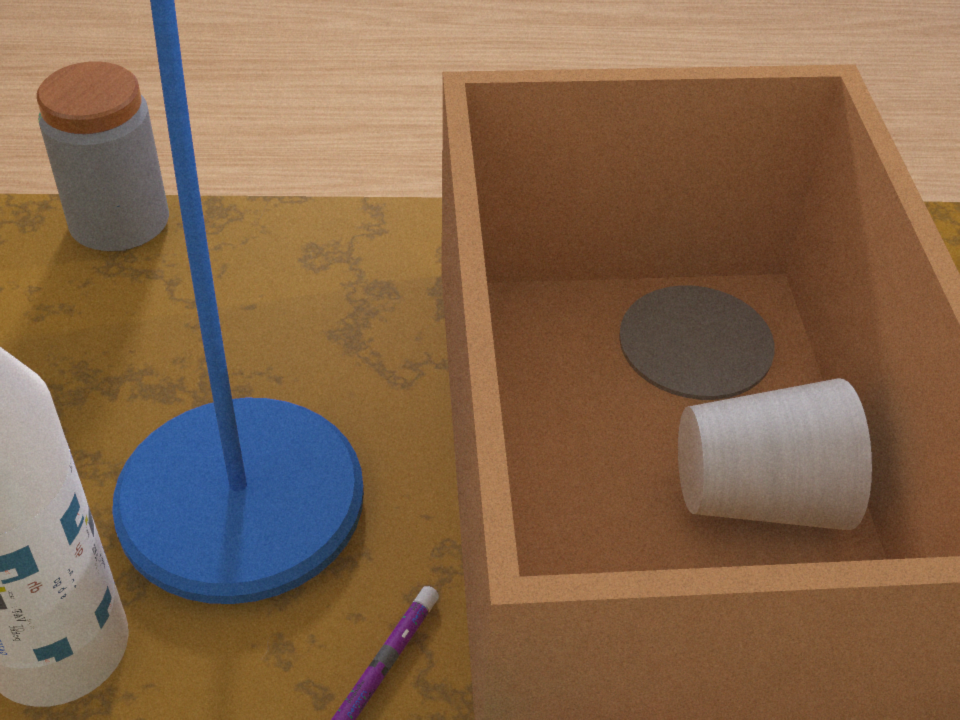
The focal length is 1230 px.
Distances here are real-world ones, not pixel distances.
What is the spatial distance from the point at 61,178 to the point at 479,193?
288 millimetres

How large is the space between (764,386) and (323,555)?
31.3 centimetres

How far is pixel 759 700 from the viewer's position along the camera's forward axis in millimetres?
576

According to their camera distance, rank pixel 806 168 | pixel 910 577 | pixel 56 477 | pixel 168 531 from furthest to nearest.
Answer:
pixel 806 168 > pixel 168 531 > pixel 56 477 > pixel 910 577

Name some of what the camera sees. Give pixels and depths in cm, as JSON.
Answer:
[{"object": "coaster", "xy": [696, 342], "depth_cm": 83.2}, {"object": "cup", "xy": [779, 456], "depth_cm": 67.7}]

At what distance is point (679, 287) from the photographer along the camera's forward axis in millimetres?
869

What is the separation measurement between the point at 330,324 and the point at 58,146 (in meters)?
0.215

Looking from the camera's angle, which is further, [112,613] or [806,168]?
[806,168]

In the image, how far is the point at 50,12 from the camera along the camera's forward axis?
7.279 ft

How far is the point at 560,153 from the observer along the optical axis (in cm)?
79.4

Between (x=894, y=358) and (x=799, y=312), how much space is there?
16.4cm

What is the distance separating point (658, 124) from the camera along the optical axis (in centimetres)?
78.3

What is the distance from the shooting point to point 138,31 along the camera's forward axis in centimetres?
218.4

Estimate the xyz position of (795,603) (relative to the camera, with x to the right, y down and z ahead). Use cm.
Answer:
(13.2, 10.2, 51.5)

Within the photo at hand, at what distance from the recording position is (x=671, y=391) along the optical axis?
0.803 m

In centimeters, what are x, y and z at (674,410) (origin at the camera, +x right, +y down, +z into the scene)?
(12.5, 3.3, 79.5)

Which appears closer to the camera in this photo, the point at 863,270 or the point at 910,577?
the point at 910,577

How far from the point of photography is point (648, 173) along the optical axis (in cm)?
81.1
